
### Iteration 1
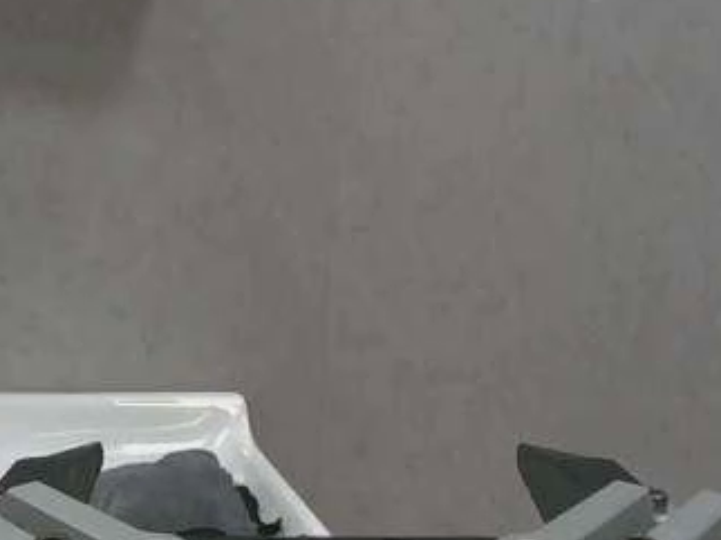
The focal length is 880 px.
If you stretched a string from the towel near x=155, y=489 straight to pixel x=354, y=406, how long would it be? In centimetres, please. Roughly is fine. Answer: 27 centimetres
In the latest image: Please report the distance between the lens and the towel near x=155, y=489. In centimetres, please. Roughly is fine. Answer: 56 centimetres
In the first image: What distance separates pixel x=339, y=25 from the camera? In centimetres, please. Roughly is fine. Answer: 76 centimetres

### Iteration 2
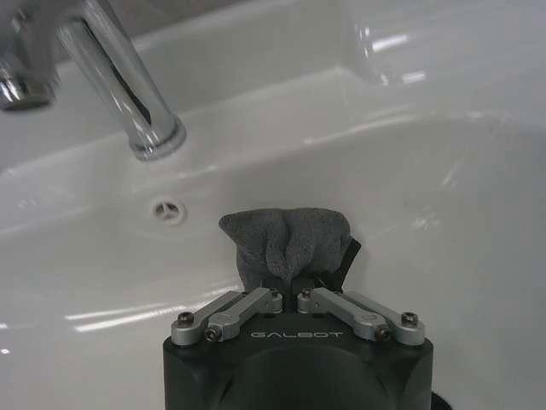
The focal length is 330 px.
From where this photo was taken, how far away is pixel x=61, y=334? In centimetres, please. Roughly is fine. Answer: 30 centimetres
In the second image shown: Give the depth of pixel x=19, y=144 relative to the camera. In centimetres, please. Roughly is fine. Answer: 29 centimetres
